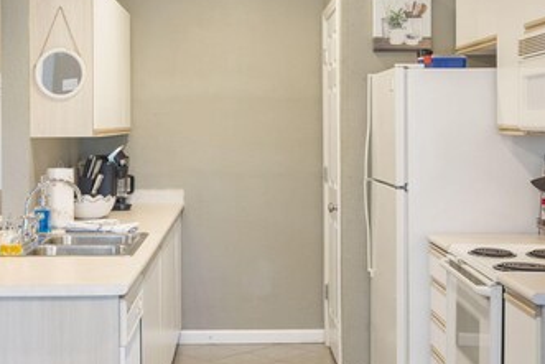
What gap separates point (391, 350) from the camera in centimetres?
396

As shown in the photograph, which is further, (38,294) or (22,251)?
(22,251)

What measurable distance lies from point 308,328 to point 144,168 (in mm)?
1467

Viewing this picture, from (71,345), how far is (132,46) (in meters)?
2.85

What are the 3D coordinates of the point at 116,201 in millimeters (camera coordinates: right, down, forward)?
(-930, 117, 4853)

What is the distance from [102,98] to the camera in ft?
13.2

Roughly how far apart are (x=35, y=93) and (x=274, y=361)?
7.25 ft

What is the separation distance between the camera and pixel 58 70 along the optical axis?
3.79 metres

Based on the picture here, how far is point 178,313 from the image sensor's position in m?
4.98

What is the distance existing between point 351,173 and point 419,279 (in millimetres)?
833

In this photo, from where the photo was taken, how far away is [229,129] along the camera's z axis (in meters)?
5.23

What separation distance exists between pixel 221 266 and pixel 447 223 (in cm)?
192

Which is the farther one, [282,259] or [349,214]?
[282,259]

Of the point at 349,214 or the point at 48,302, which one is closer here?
the point at 48,302

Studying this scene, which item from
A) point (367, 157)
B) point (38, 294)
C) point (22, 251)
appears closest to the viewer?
point (38, 294)

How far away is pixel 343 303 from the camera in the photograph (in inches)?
176

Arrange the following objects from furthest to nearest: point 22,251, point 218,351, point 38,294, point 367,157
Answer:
point 218,351 > point 367,157 > point 22,251 > point 38,294

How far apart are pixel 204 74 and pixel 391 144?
69.4 inches

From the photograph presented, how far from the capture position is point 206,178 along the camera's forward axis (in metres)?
5.23

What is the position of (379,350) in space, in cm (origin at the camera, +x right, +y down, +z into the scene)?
(53, 84, 422)

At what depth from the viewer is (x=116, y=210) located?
4.80 metres

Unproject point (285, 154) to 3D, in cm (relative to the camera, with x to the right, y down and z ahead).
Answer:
(8, -18, 526)

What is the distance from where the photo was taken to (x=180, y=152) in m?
5.22
